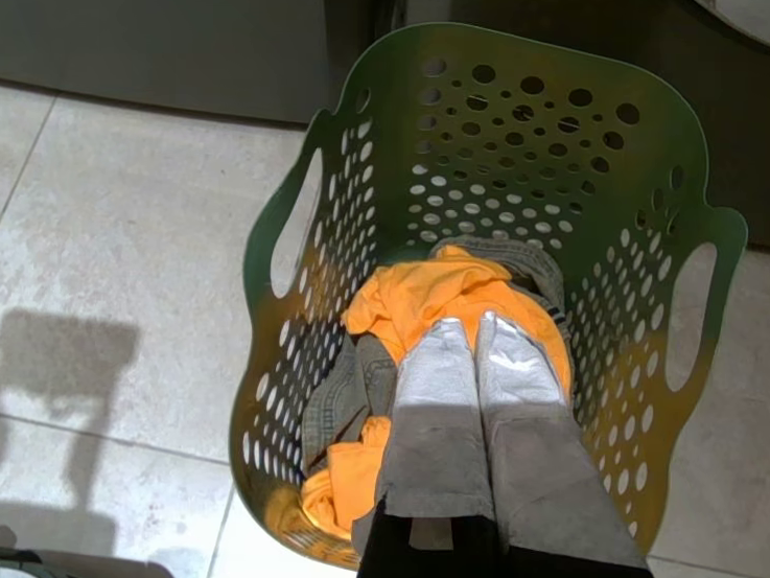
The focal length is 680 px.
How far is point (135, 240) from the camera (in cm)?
79.8
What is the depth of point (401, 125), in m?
0.610
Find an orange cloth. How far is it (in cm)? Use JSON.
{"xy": [416, 293], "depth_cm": 65.6}
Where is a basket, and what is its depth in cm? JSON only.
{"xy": [504, 136], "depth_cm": 62.4}
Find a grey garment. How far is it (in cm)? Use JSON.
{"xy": [351, 397], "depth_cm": 62.3}
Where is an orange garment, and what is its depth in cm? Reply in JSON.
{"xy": [342, 486], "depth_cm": 58.4}
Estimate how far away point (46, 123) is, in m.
0.842
